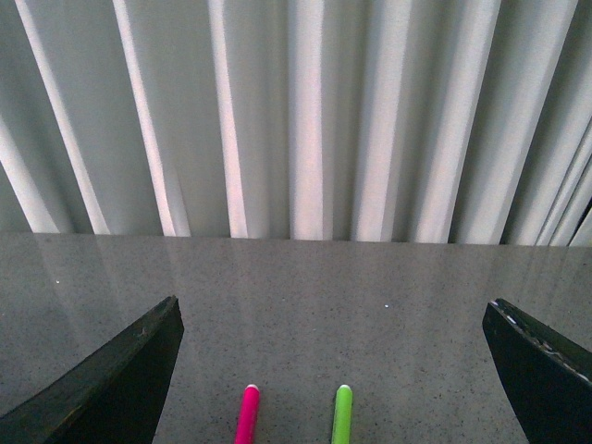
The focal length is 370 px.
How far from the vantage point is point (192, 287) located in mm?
551

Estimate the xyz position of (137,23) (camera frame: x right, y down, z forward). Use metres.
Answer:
(-0.213, -0.271, 0.488)

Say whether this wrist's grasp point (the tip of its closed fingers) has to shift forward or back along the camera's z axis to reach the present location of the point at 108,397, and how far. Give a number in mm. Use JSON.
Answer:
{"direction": "back", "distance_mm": 31}

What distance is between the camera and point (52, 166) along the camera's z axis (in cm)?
65.9

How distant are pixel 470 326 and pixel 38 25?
70.3 centimetres

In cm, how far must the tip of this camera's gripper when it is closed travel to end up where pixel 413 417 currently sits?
33.0

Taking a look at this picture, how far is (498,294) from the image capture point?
53.4 centimetres

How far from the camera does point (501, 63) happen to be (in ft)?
1.702

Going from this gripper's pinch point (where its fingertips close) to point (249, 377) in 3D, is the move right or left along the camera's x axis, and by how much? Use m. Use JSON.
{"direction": "left", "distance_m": 0.060}

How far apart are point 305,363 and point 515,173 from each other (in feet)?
1.443

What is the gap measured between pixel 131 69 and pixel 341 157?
1.115 feet

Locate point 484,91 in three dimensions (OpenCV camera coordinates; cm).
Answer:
(28.0, -20.2, 54.5)

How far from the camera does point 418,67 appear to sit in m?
0.534

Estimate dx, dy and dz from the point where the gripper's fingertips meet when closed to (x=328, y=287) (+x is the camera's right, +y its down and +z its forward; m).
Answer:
(0.041, 0.068, 0.451)

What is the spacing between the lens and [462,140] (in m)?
0.547

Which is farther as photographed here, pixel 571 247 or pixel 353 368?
pixel 571 247

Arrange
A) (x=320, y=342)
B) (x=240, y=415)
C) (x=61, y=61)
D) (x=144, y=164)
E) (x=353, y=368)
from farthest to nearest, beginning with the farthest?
1. (x=144, y=164)
2. (x=61, y=61)
3. (x=320, y=342)
4. (x=353, y=368)
5. (x=240, y=415)

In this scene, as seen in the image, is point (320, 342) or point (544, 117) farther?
point (544, 117)

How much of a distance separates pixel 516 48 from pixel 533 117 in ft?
0.329

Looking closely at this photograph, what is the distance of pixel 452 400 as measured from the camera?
37.8cm

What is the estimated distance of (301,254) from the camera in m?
0.632

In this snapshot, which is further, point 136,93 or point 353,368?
point 136,93

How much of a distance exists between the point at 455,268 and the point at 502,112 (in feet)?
0.813

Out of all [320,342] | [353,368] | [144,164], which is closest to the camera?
[353,368]

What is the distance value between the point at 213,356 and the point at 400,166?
0.401 m

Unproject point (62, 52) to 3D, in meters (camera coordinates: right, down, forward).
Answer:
(-0.334, -0.249, 0.520)

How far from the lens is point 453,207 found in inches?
24.59
